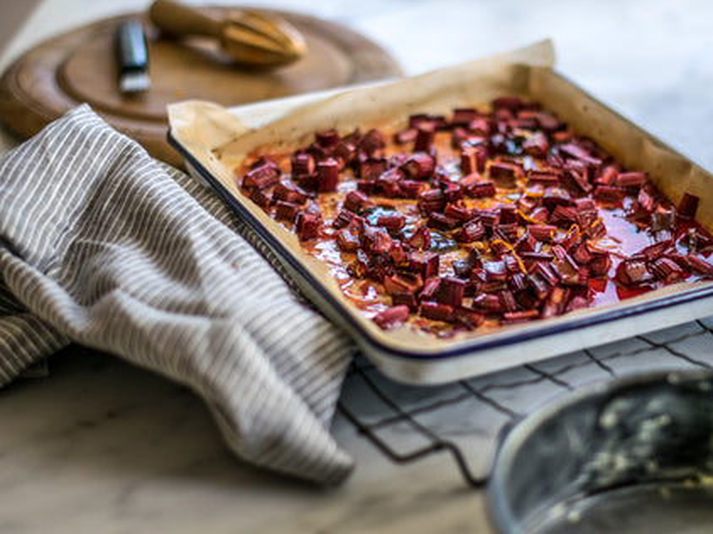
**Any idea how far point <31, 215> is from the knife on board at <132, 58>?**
0.4 meters.

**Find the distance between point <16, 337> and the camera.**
1.2 meters.

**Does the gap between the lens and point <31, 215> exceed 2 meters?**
No.

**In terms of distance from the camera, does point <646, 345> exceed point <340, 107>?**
No.

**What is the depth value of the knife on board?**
1.6 meters.

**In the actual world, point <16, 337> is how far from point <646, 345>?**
0.6 meters.

